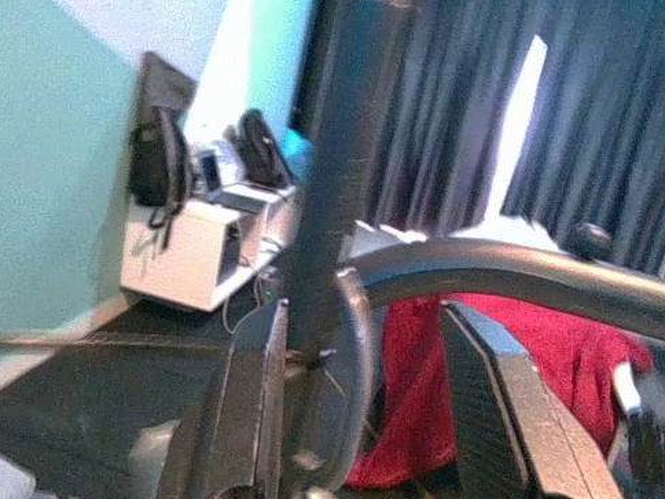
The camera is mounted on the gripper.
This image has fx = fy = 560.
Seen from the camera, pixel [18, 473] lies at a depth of 71.9 cm.
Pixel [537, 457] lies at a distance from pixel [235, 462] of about 3.8 cm.
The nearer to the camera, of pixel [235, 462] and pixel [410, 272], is pixel [235, 462].
